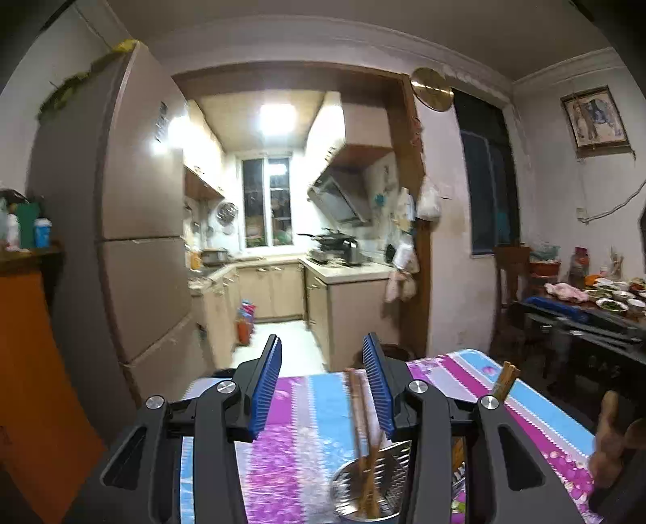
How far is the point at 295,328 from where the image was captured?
286.0 centimetres

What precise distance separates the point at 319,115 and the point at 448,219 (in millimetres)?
1632

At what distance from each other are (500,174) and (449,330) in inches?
54.59

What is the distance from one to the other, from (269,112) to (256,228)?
66.10 inches

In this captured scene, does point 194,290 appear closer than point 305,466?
No

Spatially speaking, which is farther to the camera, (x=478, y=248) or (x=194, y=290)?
(x=478, y=248)

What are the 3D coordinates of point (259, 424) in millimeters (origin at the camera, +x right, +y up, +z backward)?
(-22, -52, -73)

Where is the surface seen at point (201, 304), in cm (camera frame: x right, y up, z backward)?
(-77.4, -19.3, -145.2)

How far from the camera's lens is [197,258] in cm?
256.1

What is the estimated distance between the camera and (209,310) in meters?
1.56

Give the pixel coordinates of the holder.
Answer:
[365,490]

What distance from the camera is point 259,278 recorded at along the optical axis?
2.94 metres

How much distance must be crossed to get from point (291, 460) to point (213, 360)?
4.694 ft

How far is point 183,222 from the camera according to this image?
3.279ft

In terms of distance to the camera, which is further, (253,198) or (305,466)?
(253,198)

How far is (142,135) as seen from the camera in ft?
1.88

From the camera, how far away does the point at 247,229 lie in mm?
3360

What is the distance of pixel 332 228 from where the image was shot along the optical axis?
3.25 meters
